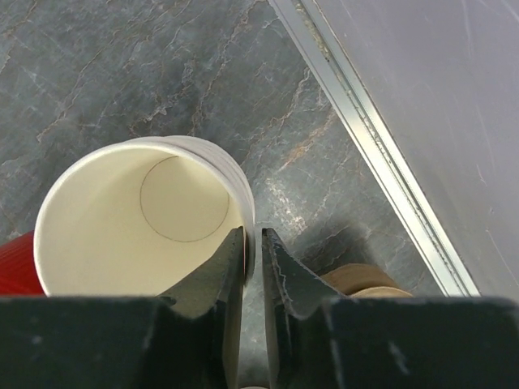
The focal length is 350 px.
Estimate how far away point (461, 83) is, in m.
0.207
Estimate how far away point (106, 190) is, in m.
0.167
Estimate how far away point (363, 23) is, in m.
0.268
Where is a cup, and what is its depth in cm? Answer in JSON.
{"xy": [144, 206], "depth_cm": 20.2}
